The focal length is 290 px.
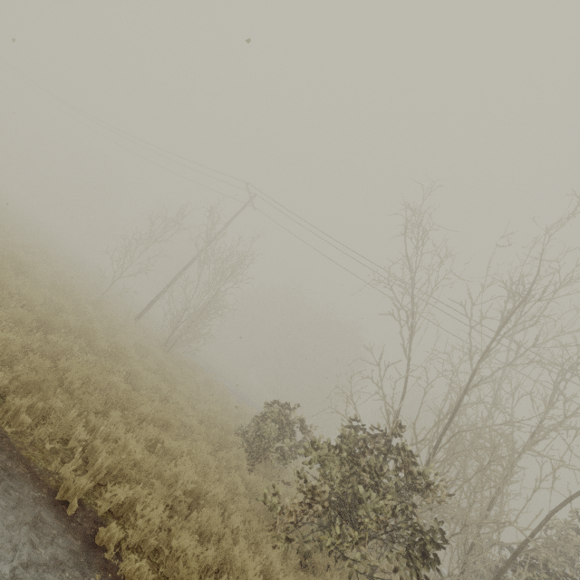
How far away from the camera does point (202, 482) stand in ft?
19.5

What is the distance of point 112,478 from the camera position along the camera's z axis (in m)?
4.90

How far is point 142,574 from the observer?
3551 millimetres

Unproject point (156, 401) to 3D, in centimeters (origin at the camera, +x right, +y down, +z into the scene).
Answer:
(-373, 313, 810)

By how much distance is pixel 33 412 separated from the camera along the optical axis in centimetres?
472

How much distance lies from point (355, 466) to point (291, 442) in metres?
4.04

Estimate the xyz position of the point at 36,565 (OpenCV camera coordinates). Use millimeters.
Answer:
(-2658, 2896, 3043)

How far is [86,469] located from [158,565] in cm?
183

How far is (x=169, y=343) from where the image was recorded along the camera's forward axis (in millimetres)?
16922

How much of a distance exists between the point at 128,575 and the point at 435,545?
546 centimetres

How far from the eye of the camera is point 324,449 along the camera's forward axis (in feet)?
21.7

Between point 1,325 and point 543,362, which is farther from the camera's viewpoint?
point 543,362

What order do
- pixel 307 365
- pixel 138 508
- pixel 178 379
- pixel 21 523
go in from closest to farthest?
pixel 21 523 < pixel 138 508 < pixel 178 379 < pixel 307 365

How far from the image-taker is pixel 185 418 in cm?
874

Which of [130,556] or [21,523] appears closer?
[21,523]

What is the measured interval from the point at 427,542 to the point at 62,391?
25.0 ft

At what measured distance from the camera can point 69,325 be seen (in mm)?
8961

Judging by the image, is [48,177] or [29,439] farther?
[48,177]

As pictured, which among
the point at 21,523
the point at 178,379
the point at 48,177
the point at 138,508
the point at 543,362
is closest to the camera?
the point at 21,523

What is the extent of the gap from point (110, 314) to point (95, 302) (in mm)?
973

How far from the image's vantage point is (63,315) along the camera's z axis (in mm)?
8773
